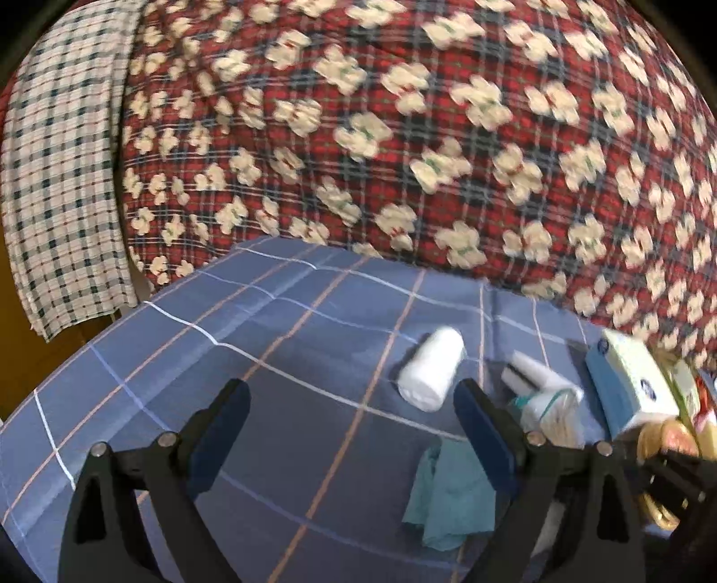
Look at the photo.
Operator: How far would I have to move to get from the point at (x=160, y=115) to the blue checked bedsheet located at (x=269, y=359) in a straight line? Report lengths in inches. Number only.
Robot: 24.4
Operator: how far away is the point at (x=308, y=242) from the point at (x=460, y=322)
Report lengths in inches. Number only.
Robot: 11.4
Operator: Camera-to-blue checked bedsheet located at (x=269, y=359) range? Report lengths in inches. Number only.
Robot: 8.5
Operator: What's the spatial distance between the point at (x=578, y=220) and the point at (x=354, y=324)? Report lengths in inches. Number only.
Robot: 13.2
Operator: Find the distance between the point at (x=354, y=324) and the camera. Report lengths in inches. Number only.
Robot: 10.5
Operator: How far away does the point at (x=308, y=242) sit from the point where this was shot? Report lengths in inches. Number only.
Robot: 18.2
